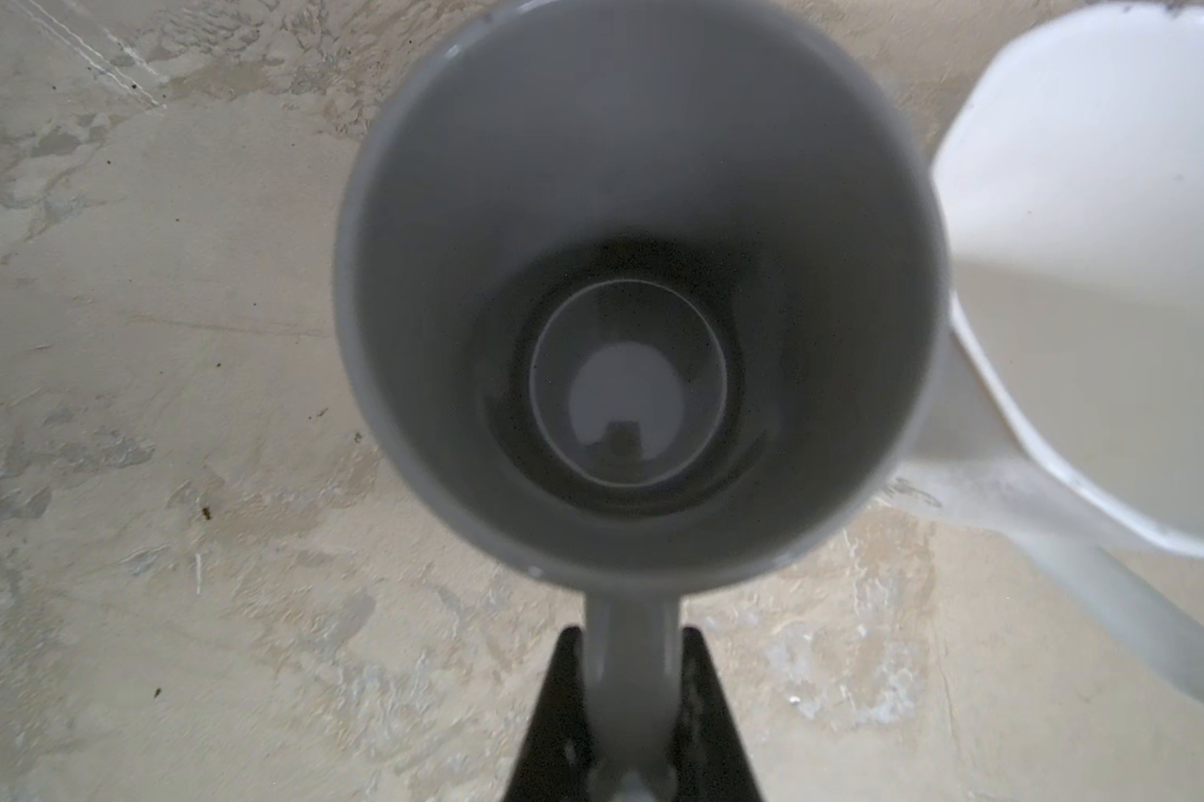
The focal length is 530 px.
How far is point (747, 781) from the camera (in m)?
0.061
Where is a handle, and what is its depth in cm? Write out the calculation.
Location: (632, 644)
Opposite edges: (585, 700), (679, 703)
Apparent size = √((679 − 585)² + (703 − 700)²) = 94 px
Actual size ≈ 1.2 cm
Distance = focal length × actual size / apparent size = 530 × 1.2 / 94 = 6.8 cm
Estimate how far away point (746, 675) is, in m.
0.163
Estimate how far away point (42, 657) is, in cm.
16.8
